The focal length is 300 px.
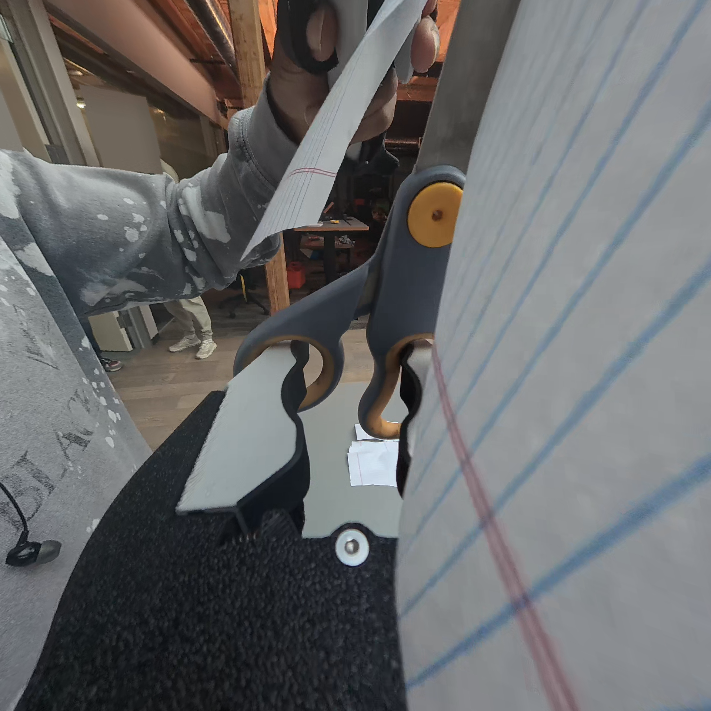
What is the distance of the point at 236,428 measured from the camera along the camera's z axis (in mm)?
79

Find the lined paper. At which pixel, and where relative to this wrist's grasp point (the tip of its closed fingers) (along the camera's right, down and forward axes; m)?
[557, 346], offset (0.026, 0.013, -0.114)

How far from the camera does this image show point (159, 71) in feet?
11.377

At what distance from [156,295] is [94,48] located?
396.1cm

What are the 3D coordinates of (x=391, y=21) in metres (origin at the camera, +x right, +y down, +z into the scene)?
(0.014, -0.127, 0.114)

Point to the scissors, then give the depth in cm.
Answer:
[400, 277], 9.8 cm

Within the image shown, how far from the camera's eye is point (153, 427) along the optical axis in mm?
1933

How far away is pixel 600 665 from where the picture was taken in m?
0.029

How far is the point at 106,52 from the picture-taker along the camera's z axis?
2.617 meters

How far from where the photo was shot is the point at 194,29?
451.6cm

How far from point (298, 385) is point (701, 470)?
0.092 m

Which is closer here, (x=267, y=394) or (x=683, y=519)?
(x=683, y=519)

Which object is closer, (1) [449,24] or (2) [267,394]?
(2) [267,394]

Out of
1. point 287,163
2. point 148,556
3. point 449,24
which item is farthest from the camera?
point 449,24

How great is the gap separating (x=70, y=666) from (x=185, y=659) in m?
0.018

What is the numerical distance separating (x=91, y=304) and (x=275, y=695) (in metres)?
0.410

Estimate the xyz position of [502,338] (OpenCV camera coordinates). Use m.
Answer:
(0.024, -0.003, 0.048)

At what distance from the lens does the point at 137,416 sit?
2027 mm

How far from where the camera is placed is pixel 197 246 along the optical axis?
1.160 ft
